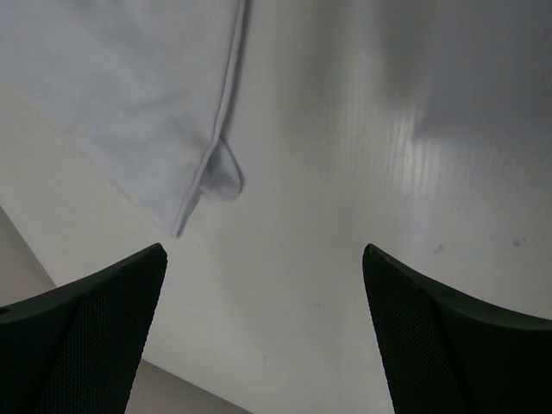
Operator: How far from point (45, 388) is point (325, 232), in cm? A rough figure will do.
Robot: Roughly 19cm.
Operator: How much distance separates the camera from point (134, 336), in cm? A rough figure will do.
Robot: Roughly 11cm.
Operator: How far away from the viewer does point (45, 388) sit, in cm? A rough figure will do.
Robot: Its depth is about 7cm.
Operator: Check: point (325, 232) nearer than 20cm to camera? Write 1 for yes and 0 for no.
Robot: 0
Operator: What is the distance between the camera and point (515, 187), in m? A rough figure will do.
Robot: 0.17m, roughly.
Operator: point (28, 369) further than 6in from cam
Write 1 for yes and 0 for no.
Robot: 0
